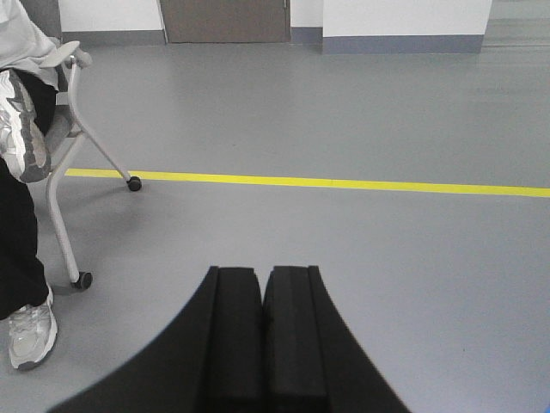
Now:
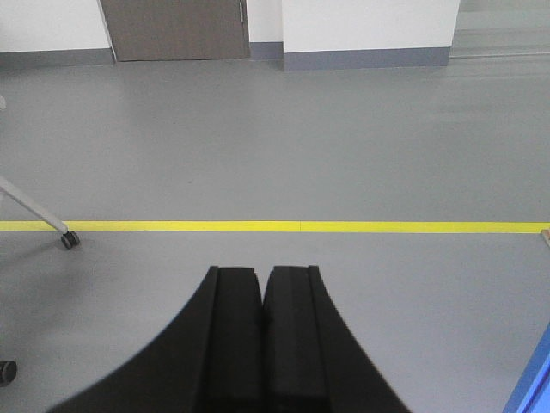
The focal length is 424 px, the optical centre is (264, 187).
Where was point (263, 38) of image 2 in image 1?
[304, 23]
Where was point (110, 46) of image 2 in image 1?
[162, 28]
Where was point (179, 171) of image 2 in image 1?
[224, 137]
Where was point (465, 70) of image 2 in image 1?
[498, 57]
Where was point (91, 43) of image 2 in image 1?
[146, 25]
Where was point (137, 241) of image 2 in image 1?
[189, 190]
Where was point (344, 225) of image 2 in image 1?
[370, 185]
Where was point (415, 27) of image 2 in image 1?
[451, 15]
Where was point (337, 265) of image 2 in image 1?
[361, 215]
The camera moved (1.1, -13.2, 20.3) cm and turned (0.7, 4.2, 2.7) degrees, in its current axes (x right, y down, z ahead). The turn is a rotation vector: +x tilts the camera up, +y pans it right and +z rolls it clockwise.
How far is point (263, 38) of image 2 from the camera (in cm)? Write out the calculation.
In image 1: (304, 23)
Lens distortion: small
With the camera's turn undone = (304, 23) rotated by (-0.7, -4.2, -2.7) degrees = (265, 29)
Shift in y = 29 − 38 = -9 px, too small to triangulate
Depth ≈ 281.7 cm
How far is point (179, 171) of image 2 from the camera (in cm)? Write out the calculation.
In image 1: (224, 137)
Lens distortion: small
With the camera's turn undone = (224, 137) rotated by (-0.7, -4.2, -2.7) degrees = (190, 144)
Shift in y = 144 − 171 = -27 px
Pixels from centre = 144 − 187 = -43 px
Depth = (focal length × move down − pixels from centre × move ahead) ÷ shift = (424 × (-13.2) − (-43) × 20.3) ÷ (-27) = (-5596.8 − (-872.9)) ÷ (-27) = -4723.9 ÷ (-27) = 175.0 cm
